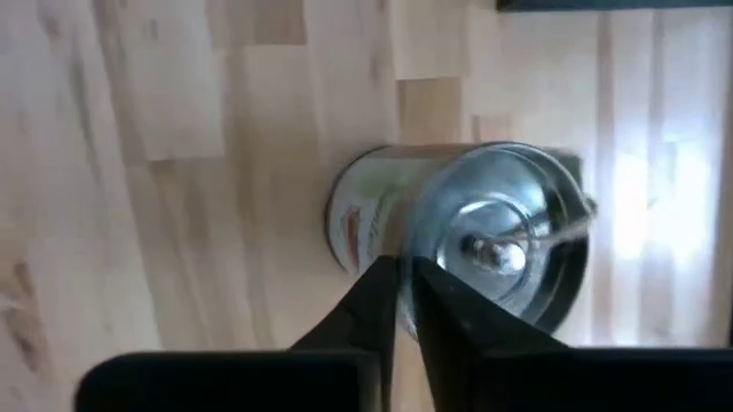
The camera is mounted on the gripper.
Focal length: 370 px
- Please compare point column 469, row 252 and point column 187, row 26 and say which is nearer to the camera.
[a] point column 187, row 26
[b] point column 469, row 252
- b
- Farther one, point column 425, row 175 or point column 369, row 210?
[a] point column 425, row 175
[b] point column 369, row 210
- b
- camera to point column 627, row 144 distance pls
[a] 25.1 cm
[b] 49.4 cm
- a
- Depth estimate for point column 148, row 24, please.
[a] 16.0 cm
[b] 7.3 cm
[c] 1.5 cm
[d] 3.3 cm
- a
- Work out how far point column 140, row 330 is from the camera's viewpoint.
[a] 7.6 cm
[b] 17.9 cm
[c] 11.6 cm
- b
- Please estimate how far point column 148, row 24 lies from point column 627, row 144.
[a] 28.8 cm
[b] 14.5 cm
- a
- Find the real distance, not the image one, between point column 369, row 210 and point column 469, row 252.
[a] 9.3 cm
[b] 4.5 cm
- b
